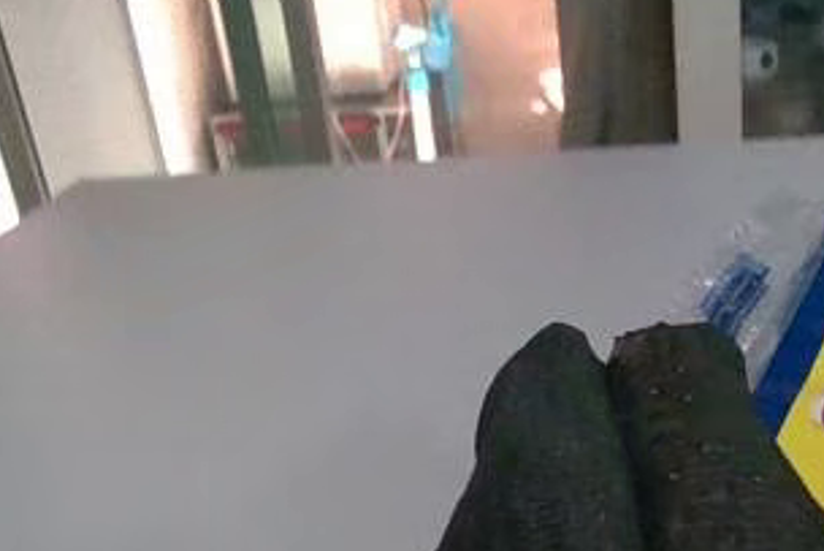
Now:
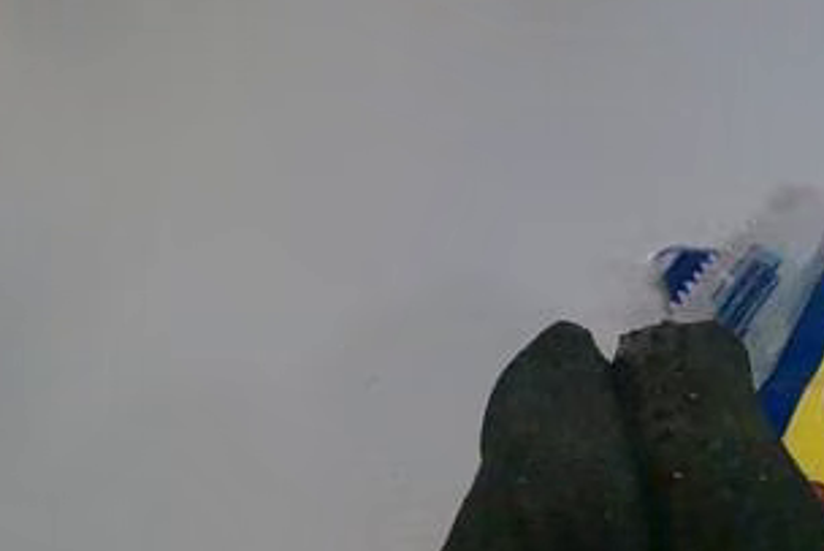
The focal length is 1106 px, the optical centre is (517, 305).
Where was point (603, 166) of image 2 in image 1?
hidden
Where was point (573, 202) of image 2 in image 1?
out of view
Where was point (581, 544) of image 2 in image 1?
on the gripper
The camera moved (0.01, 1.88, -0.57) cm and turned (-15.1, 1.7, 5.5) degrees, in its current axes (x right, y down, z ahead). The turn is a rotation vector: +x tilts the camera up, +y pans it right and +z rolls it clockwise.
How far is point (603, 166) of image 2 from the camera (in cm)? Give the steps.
Same point in image 1: hidden, so can't triangulate
Depth by eye ≈ 31.0 cm
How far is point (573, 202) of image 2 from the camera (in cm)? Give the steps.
Same point in image 1: out of view, so can't triangulate
Depth by eye ≈ 30.0 cm
